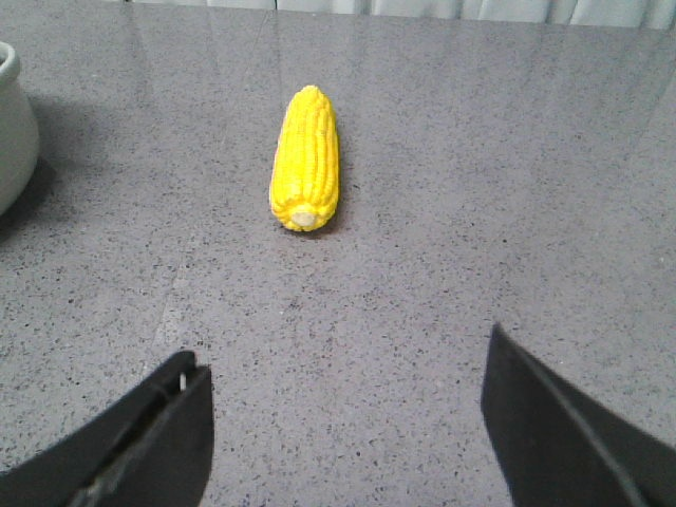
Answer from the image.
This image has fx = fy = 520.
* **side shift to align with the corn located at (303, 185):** left: 3 centimeters
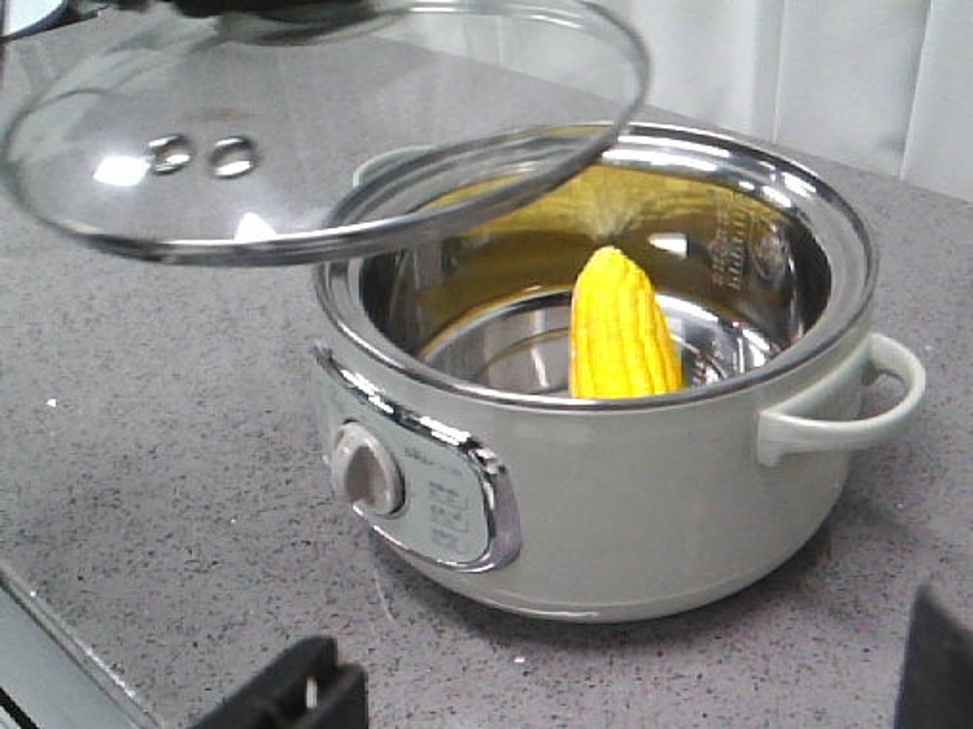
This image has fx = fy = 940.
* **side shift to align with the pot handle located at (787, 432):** right: 6 centimeters
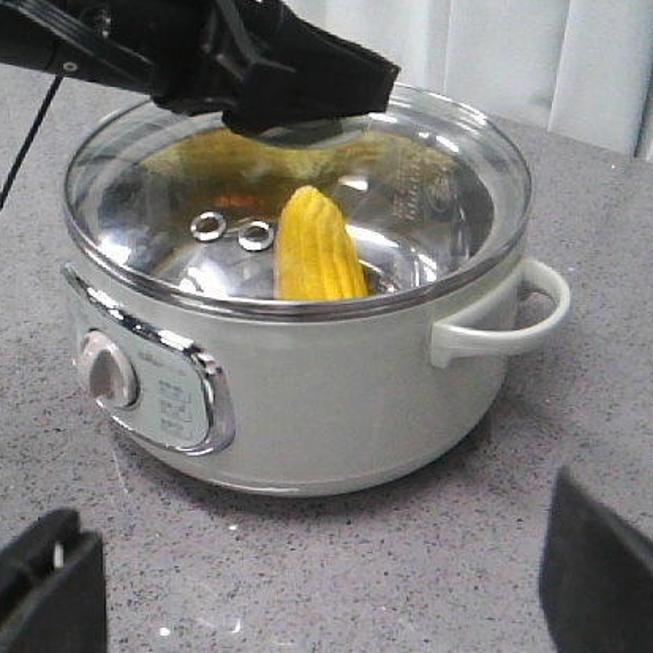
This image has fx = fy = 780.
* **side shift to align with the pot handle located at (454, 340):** right: 6 centimeters
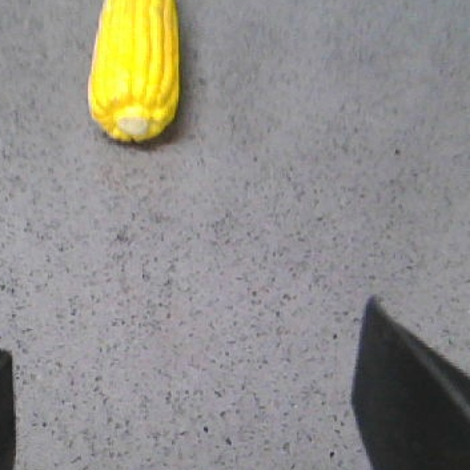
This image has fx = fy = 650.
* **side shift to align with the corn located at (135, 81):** left: 2 centimeters
